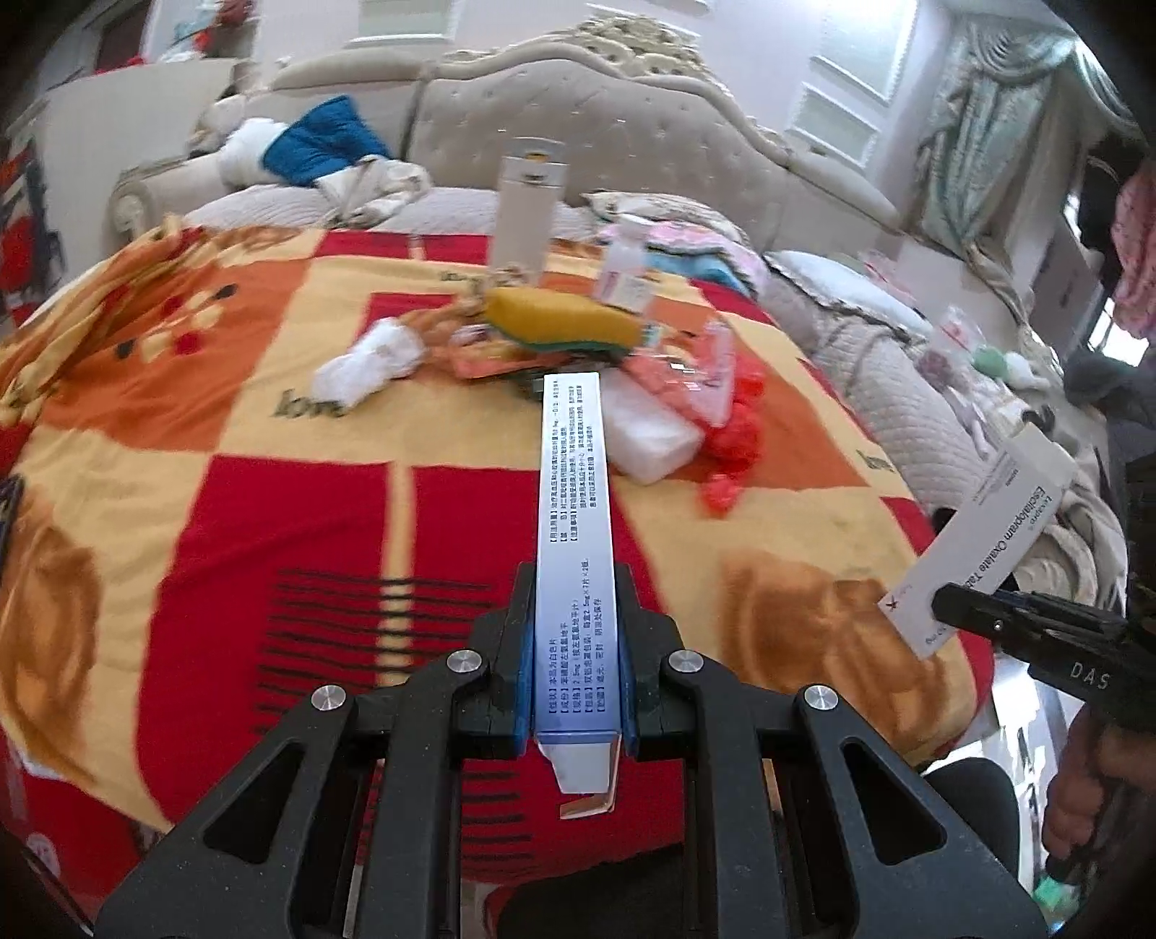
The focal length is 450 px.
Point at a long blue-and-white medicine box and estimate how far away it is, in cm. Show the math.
Location: (575, 521)
Endpoints: (536, 596), (615, 593)
Span in the image = sqrt((615 - 536)^2 + (596 - 593)^2) = 79 px
True span ≈ 1.8 cm
Depth = focal length * true span / span in the image = 450 * 1.8 / 79 = 10.3 cm
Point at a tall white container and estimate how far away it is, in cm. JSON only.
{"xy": [524, 217], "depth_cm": 38.7}
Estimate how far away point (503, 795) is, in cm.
13.8
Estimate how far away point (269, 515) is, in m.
0.199
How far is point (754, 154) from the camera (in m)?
1.328
